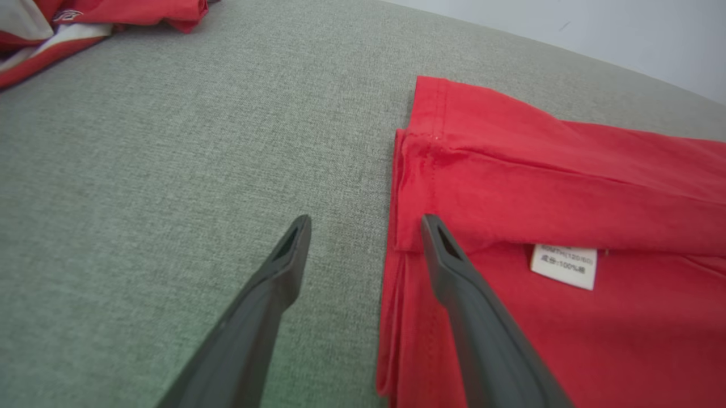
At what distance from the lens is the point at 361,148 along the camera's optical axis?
140 millimetres

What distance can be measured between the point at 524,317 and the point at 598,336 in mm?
31

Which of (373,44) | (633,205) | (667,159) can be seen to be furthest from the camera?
(373,44)

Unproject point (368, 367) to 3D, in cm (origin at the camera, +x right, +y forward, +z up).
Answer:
(0.3, 9.4, -5.8)

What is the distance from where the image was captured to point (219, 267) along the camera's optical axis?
0.338ft

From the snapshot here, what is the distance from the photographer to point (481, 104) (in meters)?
0.146

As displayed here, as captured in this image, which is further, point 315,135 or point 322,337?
point 315,135

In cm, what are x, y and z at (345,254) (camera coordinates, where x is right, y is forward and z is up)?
(-0.6, 11.1, -2.3)

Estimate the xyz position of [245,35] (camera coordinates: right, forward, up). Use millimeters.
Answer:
(-80, 190, 113)

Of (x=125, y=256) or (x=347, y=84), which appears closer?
(x=125, y=256)

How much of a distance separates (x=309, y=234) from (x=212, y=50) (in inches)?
5.95

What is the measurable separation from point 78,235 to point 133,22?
142 millimetres

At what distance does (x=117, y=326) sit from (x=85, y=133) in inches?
3.66

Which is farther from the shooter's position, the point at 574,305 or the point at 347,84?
the point at 347,84

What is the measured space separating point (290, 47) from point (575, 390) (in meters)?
0.230

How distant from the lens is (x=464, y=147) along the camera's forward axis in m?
0.125

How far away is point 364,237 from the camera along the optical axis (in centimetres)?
11.5

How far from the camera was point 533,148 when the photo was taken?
0.438ft

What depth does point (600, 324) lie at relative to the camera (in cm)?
10.2

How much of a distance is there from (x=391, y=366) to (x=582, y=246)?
0.090 metres

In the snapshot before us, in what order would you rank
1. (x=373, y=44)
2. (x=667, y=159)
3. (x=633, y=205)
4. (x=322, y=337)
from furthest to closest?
1. (x=373, y=44)
2. (x=667, y=159)
3. (x=633, y=205)
4. (x=322, y=337)

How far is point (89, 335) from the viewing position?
88mm

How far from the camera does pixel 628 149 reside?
0.483 ft
